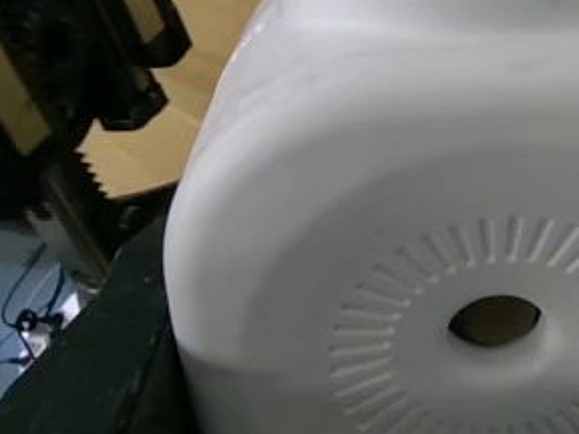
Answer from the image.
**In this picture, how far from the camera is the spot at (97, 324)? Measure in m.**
approximately 0.073 m

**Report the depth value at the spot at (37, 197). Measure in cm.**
approximately 13.5 cm

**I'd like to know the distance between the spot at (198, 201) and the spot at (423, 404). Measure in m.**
approximately 0.028 m

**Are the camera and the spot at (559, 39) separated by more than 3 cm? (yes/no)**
yes

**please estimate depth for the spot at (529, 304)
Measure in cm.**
approximately 6.9 cm

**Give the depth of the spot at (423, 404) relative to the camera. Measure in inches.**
approximately 2.8 in

